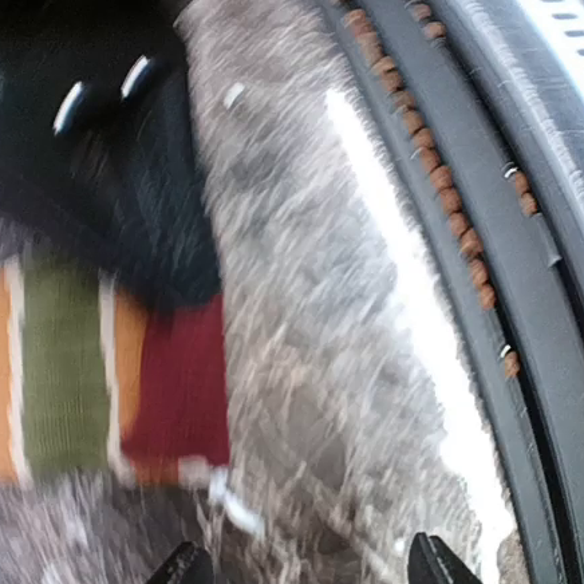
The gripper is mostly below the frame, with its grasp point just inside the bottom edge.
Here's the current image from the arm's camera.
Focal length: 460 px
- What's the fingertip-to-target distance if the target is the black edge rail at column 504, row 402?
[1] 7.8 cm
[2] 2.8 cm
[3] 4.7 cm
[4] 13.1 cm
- [1]
